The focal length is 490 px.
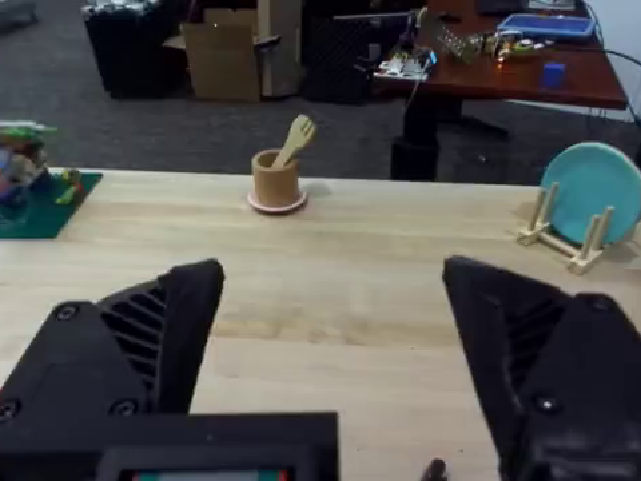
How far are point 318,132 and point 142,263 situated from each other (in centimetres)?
249.3

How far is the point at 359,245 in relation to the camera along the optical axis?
1.941 feet

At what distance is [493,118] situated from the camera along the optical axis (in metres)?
3.028

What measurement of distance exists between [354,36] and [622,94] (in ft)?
7.018

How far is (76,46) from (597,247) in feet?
16.684

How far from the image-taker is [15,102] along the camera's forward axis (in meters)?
3.468

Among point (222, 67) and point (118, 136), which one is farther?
point (222, 67)

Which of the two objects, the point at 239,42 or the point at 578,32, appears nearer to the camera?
the point at 578,32

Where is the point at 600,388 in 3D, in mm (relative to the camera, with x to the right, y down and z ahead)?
(63, 33, 109)

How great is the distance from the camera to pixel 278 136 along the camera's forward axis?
291.7 centimetres

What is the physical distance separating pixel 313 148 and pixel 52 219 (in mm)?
2220

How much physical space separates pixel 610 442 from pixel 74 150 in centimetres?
315.8

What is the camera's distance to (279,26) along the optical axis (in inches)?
123.27

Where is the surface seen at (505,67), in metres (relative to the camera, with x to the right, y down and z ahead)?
(0.554, -0.519, 1.446)

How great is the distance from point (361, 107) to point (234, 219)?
9.136 ft

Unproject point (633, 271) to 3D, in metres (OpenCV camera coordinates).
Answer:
(0.354, 0.036, 0.546)

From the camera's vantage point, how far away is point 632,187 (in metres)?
0.511

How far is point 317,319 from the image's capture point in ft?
1.626

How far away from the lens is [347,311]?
1.652 ft

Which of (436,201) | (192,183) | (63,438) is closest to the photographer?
(63,438)

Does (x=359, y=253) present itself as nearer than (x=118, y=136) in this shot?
Yes

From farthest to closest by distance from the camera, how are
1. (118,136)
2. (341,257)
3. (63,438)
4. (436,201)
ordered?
(118,136), (436,201), (341,257), (63,438)

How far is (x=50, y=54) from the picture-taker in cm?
436.3
